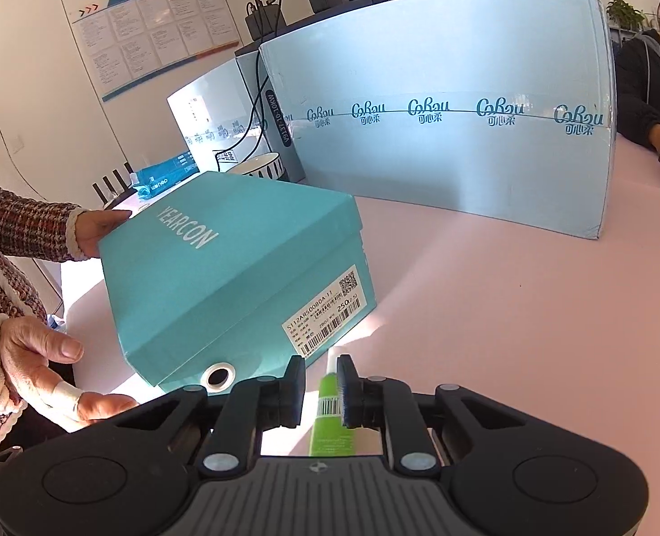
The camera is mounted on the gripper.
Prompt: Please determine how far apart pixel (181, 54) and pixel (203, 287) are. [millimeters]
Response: About 2356 millimetres.

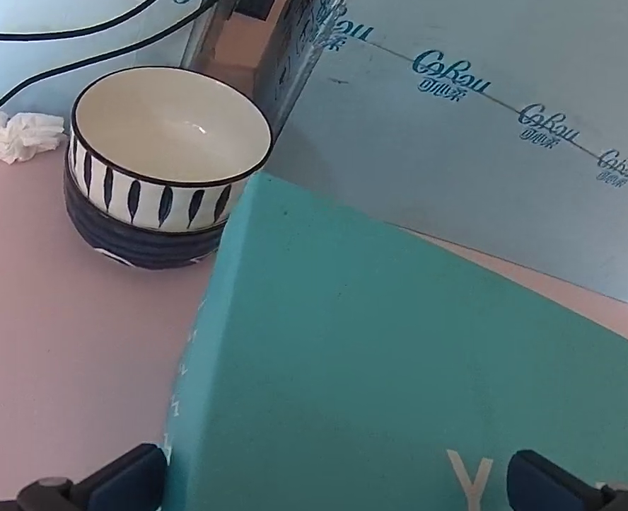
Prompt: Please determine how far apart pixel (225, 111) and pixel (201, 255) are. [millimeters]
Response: About 85 millimetres.

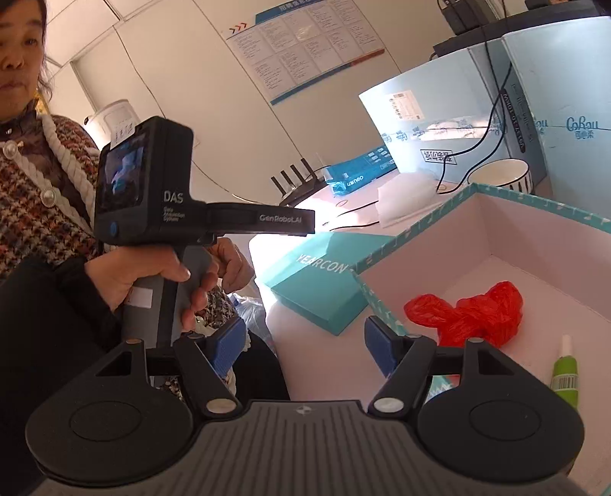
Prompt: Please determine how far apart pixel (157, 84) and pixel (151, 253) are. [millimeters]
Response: About 2088 millimetres.

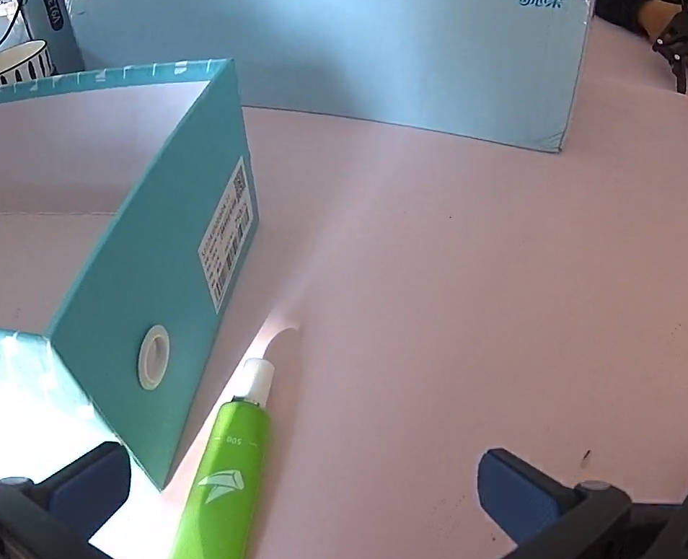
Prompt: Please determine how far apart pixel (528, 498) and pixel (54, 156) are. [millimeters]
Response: About 344 millimetres.

